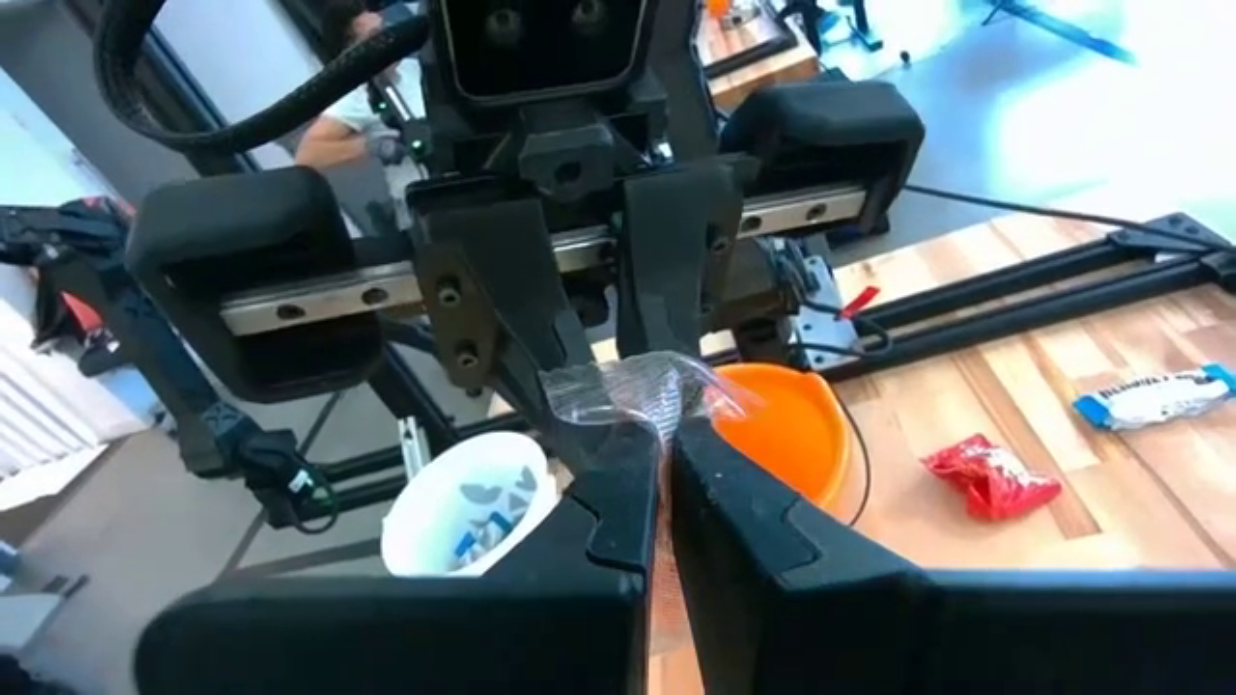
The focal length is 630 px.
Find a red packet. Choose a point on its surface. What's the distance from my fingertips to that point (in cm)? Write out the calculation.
Where the fingertips would meet: pixel (674, 451), depth ~ 10.9 cm
Red packet: pixel (976, 464), depth ~ 44.7 cm
Forward = object depth - fingertip depth = 44.7 - 10.9 = 33.8 cm
Right of the fingertips ~ 24.9 cm
Down from the fingertips ~ 6.8 cm
Total distance = sqrt(forward**2 + right**2 + down**2) = sqrt(33.8**2 + 24.9**2 + 6.8**2) = 42.5 cm
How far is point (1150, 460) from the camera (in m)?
0.43
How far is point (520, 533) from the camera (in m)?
0.45
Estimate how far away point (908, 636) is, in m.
0.04
